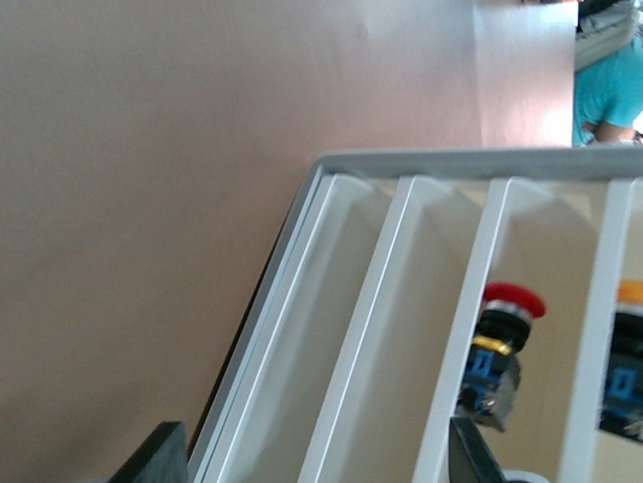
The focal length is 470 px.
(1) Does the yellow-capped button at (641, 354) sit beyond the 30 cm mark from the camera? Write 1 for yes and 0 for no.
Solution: 0
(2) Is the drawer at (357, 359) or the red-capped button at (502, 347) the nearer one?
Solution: The red-capped button.
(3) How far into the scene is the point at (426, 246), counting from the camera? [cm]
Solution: 32.8 cm.
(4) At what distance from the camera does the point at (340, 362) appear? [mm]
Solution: 280 mm.
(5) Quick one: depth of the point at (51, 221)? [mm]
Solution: 226 mm.
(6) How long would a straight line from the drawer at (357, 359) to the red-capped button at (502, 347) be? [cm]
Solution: 8.7 cm.
